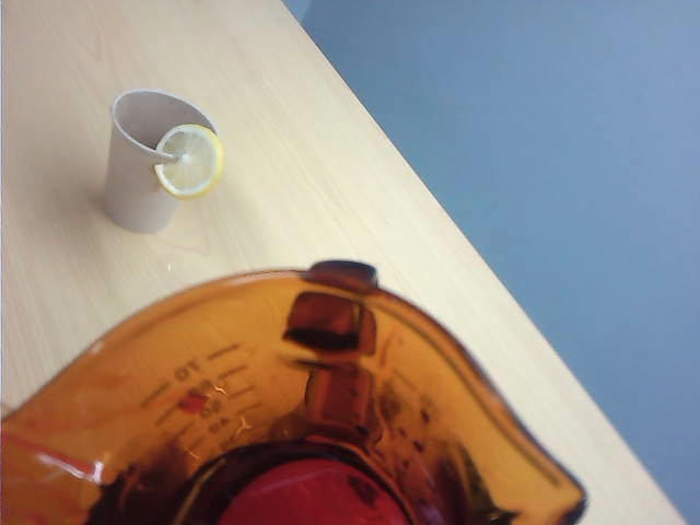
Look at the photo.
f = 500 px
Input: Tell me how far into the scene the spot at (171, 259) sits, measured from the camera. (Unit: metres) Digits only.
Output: 0.404
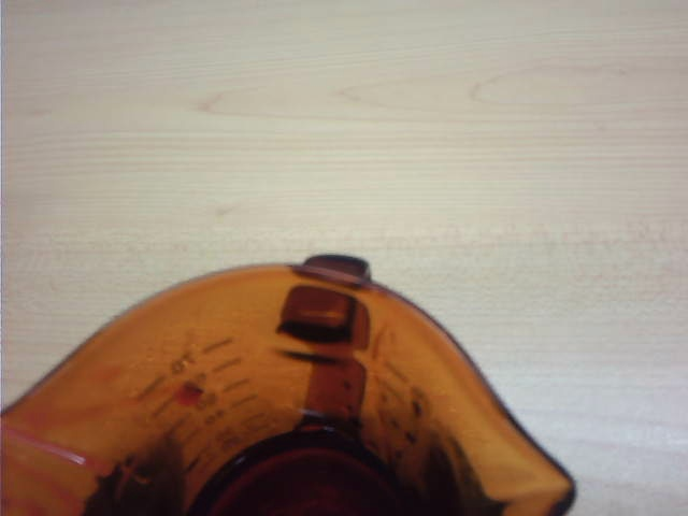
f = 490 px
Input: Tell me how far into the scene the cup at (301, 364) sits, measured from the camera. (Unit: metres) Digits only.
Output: 0.090
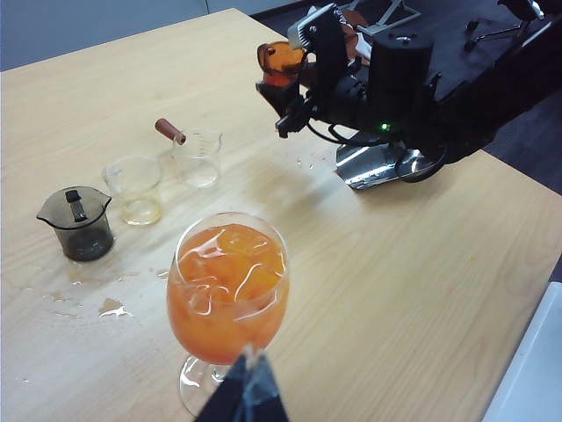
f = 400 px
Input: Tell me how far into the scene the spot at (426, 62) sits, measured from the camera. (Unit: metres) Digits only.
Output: 0.399
